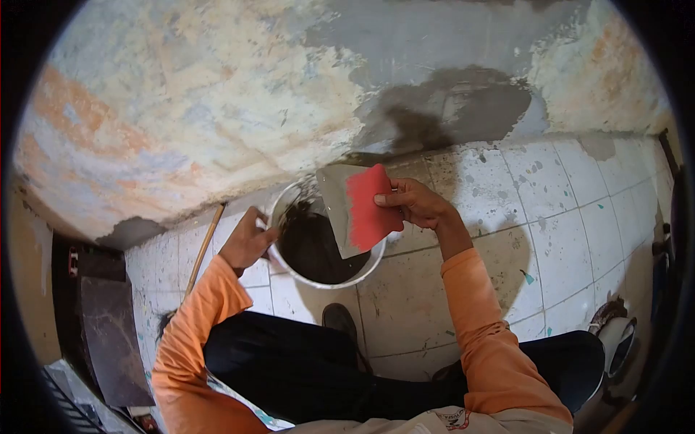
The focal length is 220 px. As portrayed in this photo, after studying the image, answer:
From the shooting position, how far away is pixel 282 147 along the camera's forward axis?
579 mm

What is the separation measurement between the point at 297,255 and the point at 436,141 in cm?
56.6

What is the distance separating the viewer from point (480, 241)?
23.35 inches

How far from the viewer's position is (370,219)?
0.413 metres

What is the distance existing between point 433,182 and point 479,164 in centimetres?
19.0

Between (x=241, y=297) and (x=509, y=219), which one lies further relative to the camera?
(x=509, y=219)

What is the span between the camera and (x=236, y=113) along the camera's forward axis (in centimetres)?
40.5

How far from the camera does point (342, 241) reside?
1.321ft

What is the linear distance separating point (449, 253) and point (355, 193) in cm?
21.0

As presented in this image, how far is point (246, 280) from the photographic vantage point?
73.9cm

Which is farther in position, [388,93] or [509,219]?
[509,219]

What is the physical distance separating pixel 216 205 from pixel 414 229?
0.801 m

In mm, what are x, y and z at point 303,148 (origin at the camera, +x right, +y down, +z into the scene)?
(-131, -210, 611)

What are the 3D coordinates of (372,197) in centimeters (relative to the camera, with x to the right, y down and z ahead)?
(4.4, -4.6, 41.9)

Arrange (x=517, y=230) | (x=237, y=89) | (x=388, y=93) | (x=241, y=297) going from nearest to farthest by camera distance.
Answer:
(x=241, y=297) → (x=237, y=89) → (x=388, y=93) → (x=517, y=230)

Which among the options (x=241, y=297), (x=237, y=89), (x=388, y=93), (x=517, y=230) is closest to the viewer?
(x=241, y=297)

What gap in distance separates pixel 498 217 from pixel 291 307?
0.729 m

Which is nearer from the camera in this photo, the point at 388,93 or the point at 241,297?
the point at 241,297

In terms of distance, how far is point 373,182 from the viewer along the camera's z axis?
42.5 cm

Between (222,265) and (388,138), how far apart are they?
538 mm

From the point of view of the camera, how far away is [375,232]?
1.352 feet

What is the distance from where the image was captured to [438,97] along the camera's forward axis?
454mm

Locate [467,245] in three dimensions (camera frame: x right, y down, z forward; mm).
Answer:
(221, 44, 373)
